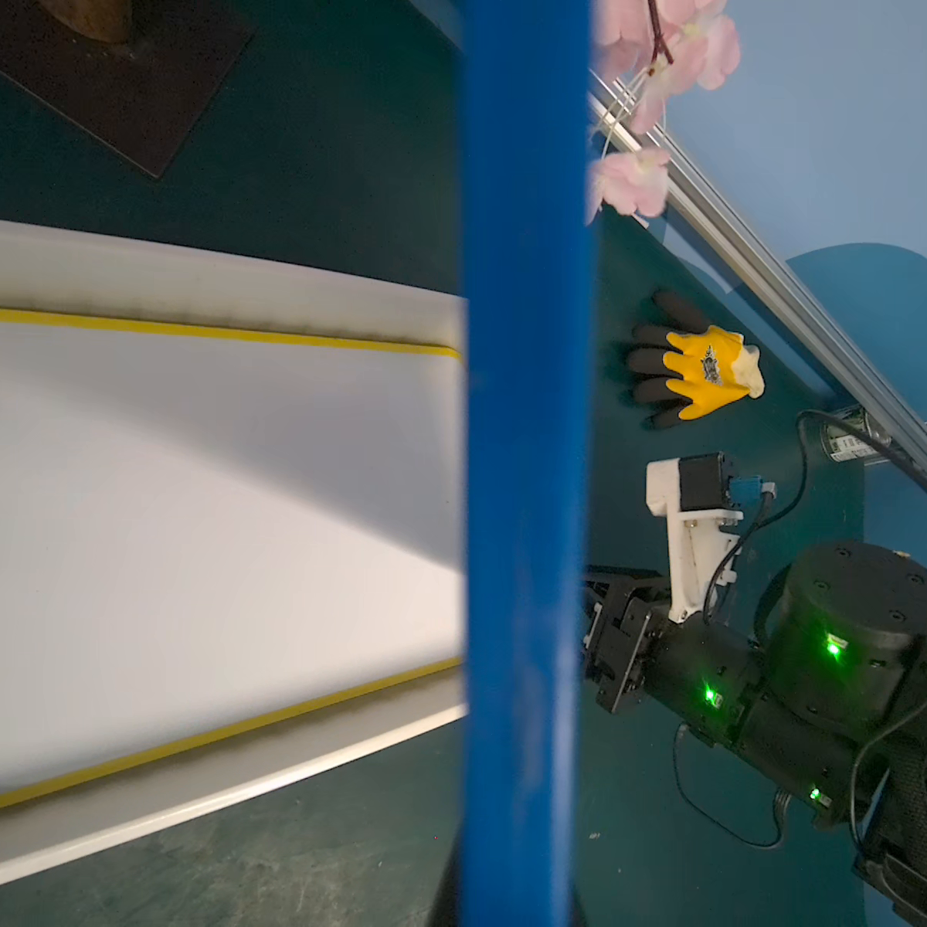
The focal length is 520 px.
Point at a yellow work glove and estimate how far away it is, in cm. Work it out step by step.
Position in the image: (700, 365)
Edge pixels: (667, 291), (709, 412)
Span in the image = √((709 - 667)² + (412 - 291)²) = 128 px
Real span ≈ 13.1 cm
Depth = focal length · real span / span in the image = 520 · 13.1 / 128 = 53.2 cm
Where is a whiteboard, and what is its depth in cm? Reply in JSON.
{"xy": [180, 500], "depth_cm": 23.1}
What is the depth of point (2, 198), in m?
0.277
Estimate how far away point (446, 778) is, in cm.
37.2
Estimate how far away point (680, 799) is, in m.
0.497
